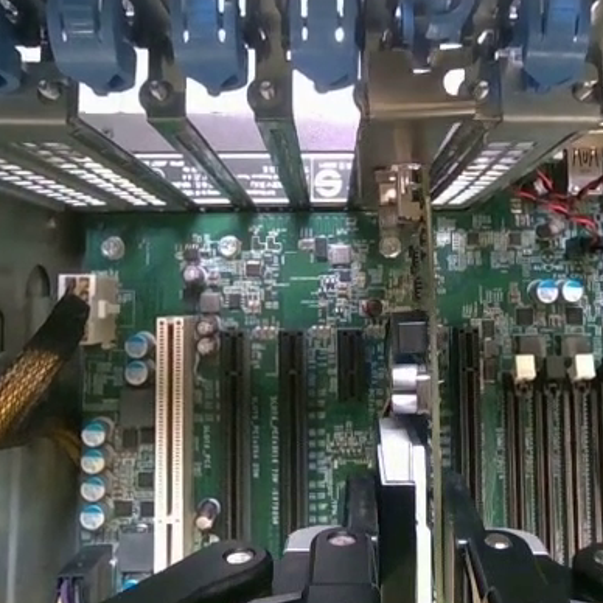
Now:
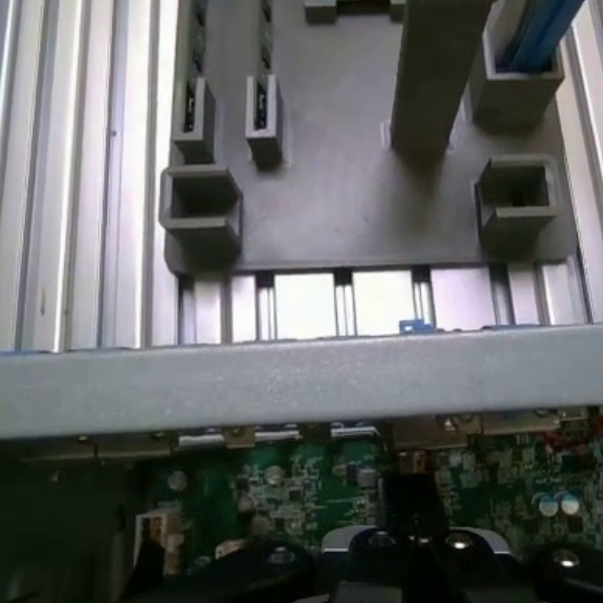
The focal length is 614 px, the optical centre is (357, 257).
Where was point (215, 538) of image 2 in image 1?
[156, 311]
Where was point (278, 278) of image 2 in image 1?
hidden
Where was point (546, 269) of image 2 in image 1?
hidden
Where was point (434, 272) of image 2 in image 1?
hidden
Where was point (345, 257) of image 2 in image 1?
hidden
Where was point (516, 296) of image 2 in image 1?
hidden
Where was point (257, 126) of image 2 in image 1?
out of view
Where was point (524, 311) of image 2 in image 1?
hidden
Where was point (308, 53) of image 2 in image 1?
out of view
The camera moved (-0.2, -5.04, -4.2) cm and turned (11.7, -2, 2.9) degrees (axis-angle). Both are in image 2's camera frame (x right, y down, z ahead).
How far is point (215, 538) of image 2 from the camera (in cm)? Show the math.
Same point in image 1: (156, 311)
Lens distortion: small
Without the rotation = (156, 311) rotated by (-11.7, 2, -2.9) degrees = (178, 450)
Parallax in y = 450 - 538 = -88 px
Pixels from centre = 450 - 257 = 193 px
Depth = (focal length * move down - pixels from centre * move ahead) / parallax = (614 * (-5.04) - 193 * (-4.2)) / (-88) = (-3094.56 - (-810.6)) / (-88) = -2283.96 / (-88) = 26.0 cm
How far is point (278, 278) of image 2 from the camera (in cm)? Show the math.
Same point in image 1: hidden, so can't triangulate
Depth ≈ 30.9 cm
